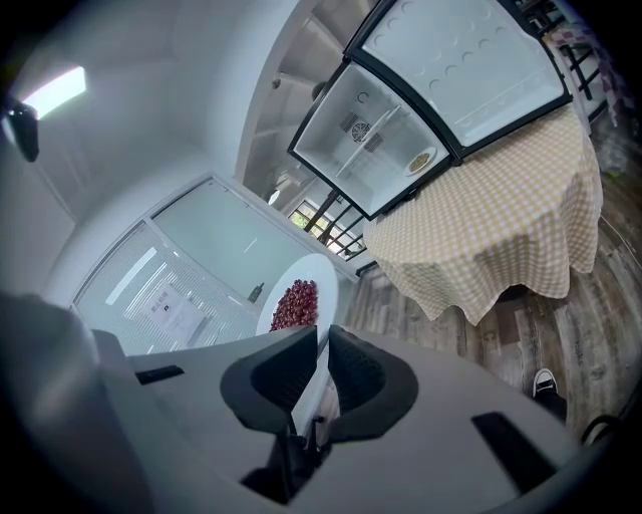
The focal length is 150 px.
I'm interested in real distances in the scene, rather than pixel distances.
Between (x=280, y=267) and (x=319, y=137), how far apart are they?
1.274m

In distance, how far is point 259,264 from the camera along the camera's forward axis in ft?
4.798

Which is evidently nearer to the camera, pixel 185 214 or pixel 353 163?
pixel 353 163

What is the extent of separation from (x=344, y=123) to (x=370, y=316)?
1435mm

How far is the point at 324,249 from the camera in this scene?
6.255 feet

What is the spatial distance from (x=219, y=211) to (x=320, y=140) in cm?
141.1

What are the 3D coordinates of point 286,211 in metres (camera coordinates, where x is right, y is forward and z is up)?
(-1.064, 4.444, 1.195)

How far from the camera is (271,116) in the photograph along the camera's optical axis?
273.9 centimetres

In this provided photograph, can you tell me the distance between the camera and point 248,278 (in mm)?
1343

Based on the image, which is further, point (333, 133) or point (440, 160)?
point (333, 133)

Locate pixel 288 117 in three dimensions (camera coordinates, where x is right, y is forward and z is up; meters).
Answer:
(-0.863, 3.163, 3.455)

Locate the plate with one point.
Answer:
[318, 271]

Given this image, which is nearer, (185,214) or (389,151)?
(389,151)

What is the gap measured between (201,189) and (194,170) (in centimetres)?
32.7

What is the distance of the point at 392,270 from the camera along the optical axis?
51.6cm

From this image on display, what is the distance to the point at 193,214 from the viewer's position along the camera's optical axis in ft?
4.219

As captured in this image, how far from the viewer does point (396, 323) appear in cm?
101.2

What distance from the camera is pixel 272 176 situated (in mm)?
4537
